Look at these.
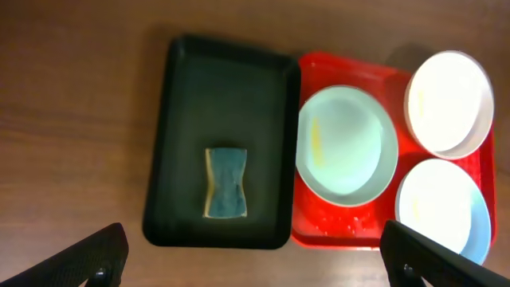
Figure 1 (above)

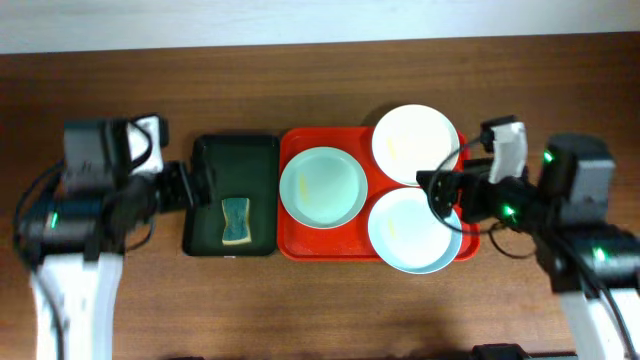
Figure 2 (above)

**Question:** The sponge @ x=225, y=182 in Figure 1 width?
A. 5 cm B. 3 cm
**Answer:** A. 5 cm

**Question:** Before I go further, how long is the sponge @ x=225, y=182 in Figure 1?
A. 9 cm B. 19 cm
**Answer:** A. 9 cm

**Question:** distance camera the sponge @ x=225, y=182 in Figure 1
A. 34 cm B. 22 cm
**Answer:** A. 34 cm

